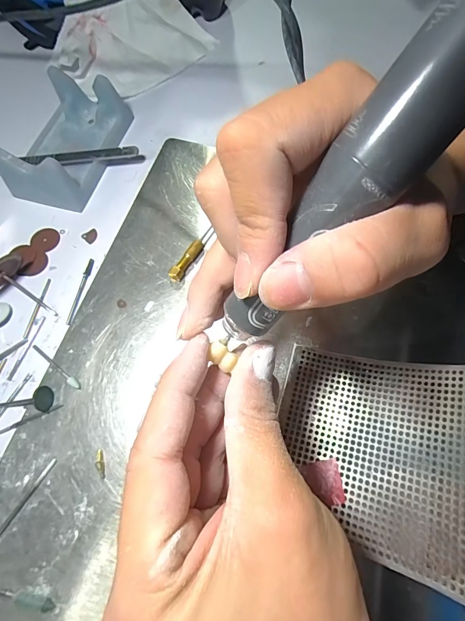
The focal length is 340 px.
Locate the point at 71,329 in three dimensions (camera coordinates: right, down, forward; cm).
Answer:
(-10.8, 1.2, 24.5)

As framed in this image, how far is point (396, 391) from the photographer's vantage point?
0.625 ft

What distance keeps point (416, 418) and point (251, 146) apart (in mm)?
163

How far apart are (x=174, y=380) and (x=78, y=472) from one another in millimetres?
129

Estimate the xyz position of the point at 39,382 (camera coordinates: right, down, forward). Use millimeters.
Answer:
(-122, 45, 234)

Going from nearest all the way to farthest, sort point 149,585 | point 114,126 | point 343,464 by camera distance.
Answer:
point 149,585
point 343,464
point 114,126

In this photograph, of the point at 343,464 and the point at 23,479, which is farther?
the point at 23,479

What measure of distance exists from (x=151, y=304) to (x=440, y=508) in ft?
0.661

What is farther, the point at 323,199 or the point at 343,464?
the point at 343,464

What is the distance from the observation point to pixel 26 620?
193 millimetres

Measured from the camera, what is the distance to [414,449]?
0.569 feet

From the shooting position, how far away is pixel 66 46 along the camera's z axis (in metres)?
0.329

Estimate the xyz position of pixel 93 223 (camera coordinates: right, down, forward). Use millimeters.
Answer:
(-107, -69, 275)

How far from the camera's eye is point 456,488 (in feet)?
0.504

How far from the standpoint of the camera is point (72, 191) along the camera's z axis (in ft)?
0.880

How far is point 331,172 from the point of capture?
3.90 inches

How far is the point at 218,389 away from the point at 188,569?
61 mm

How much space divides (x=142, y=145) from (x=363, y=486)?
304 mm

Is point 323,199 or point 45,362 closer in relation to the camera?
point 323,199

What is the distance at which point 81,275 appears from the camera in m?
0.259

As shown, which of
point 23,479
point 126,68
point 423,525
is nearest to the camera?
point 423,525

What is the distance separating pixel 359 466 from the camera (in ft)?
0.613

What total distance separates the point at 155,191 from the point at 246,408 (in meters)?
0.212
